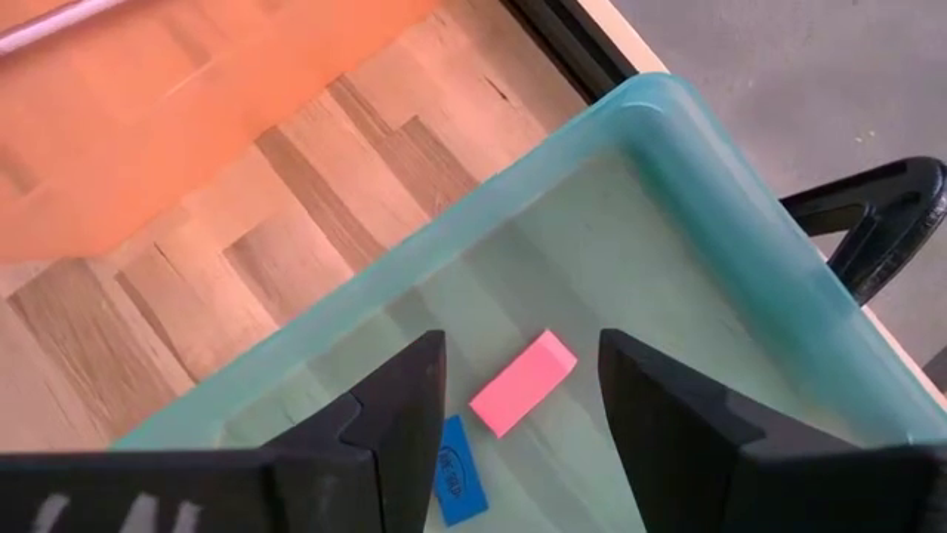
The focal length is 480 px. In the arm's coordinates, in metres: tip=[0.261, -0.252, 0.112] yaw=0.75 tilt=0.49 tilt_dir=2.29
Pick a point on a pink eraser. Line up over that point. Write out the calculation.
Pink eraser: pixel (537, 370)
Where the gripper would land: (502, 340)
Gap right in the picture ≈ 0.017 m
Gap up in the picture ≈ -0.014 m
Picture right, in the arm's axes = (cos(yaw), sin(yaw)) = (cos(0.75), sin(0.75)) = (0.732, 0.682)
Picture up, in the arm's axes = (-sin(yaw), cos(yaw)) = (-0.682, 0.732)
Move = gap right × picture right + gap up × picture up = 0.017 × (0.732, 0.682) + (-0.014) × (-0.682, 0.732) = (0.022, 0.001) m
Goal = tip + move = (0.261, -0.252) + (0.022, 0.001) = (0.283, -0.251) m
Length of the move = √(0.022² + 0.001²) = 0.022 m
Lined up before the move (within 0.02 m)? 0.022 ≥ 0.02, so no
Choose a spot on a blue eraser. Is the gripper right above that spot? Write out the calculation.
Blue eraser: pixel (459, 490)
Where the gripper would land: (502, 340)
Gap right in the picture ≈ -0.019 m
Gap up in the picture ≈ -0.066 m
Picture right, in the arm's axes = (cos(yaw), sin(yaw)) = (cos(0.75), sin(0.75)) = (0.732, 0.682)
Picture up, in the arm's axes = (-sin(yaw), cos(yaw)) = (-0.682, 0.732)
Move = gap right × picture right + gap up × picture up = -0.019 × (0.732, 0.682) + (-0.066) × (-0.682, 0.732) = (0.031, -0.061) m
Goal = tip + move = (0.261, -0.252) + (0.031, -0.061) = (0.292, -0.313) m
Length of the move = √(0.031² + (-0.061)²) = 0.068 m
Lined up (within 0.02 m)? 0.068 ≥ 0.02, so no
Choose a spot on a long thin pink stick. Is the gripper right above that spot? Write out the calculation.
Long thin pink stick: pixel (37, 24)
Where the gripper would land: (502, 340)
Gap right in the picture ≈ -0.224 m
Gap up in the picture ≈ 0.148 m
Picture right, in the arm's axes = (cos(yaw), sin(yaw)) = (cos(0.75), sin(0.75)) = (0.732, 0.682)
Picture up, in the arm's axes = (-sin(yaw), cos(yaw)) = (-0.682, 0.732)
Move = gap right × picture right + gap up × picture up = -0.224 × (0.732, 0.682) + 0.148 × (-0.682, 0.732) = (-0.265, -0.044) m
Goal = tip + move = (0.261, -0.252) + (-0.265, -0.044) = (-0.004, -0.296) m
Length of the move = √((-0.265)² + (-0.044)²) = 0.269 m
Lined up (within 0.02 m)? 0.269 ≥ 0.02, so no
